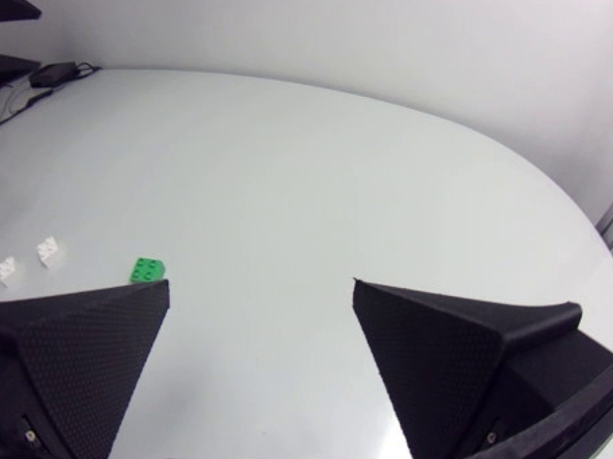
Depth to the green brick at (148,268), please. [cm] 31.0 cm
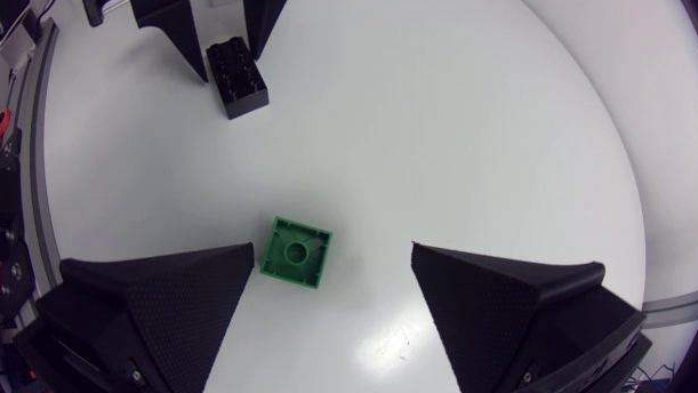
Depth to the green brick at (295,250), please. [cm] 13.6 cm
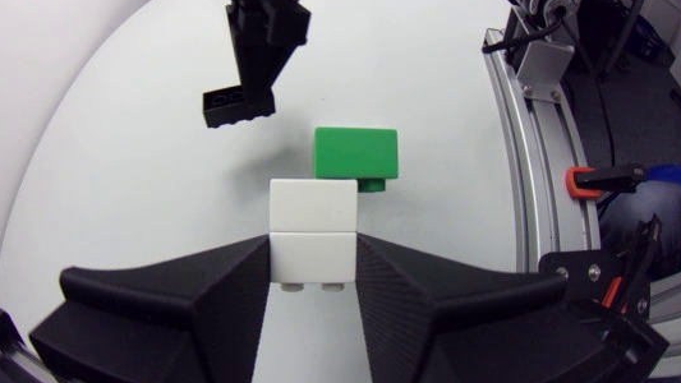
Depth to the surface at (317,202), please. [cm] 10.7 cm
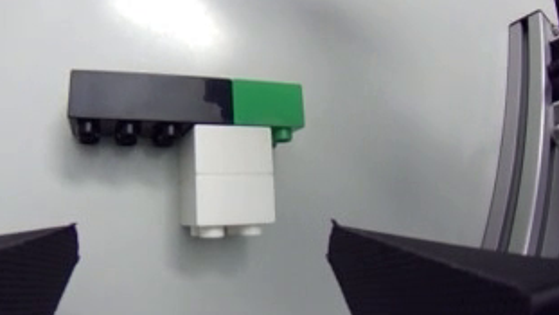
Depth to the white brick at (232,182), please. [cm] 15.5 cm
